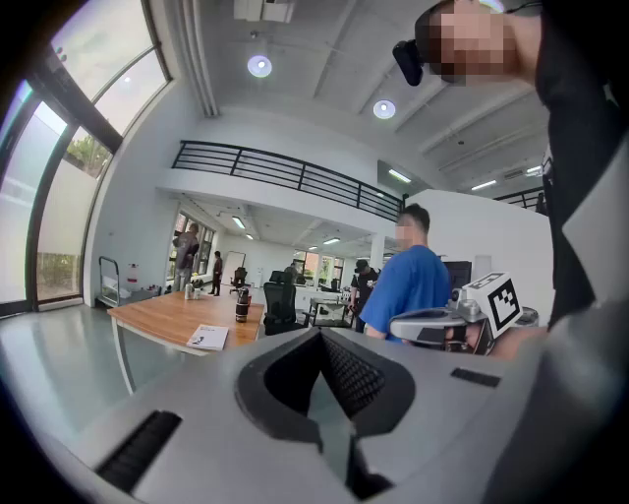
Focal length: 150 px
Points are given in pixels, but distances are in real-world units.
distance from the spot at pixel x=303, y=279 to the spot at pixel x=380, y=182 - 15.5 ft
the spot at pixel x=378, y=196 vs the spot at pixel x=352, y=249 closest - the spot at pixel x=378, y=196
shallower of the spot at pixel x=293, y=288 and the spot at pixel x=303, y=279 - the spot at pixel x=293, y=288
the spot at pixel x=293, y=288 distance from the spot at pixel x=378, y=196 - 11.0 ft
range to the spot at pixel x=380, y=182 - 15.5 ft
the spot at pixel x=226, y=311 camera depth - 3.7 ft
